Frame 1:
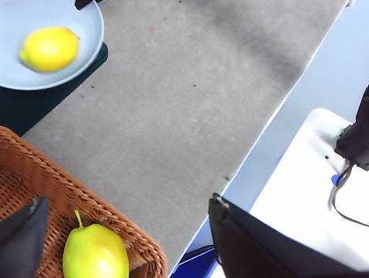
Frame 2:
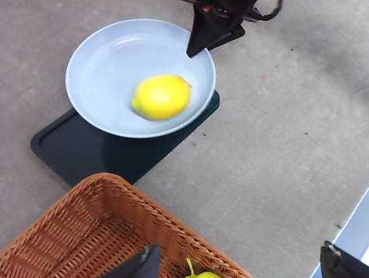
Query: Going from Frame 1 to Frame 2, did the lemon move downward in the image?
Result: yes
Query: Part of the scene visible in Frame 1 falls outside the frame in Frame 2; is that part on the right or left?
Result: right
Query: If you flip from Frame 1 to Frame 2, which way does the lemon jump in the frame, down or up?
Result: down
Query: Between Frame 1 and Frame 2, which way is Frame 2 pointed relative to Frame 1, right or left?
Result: left
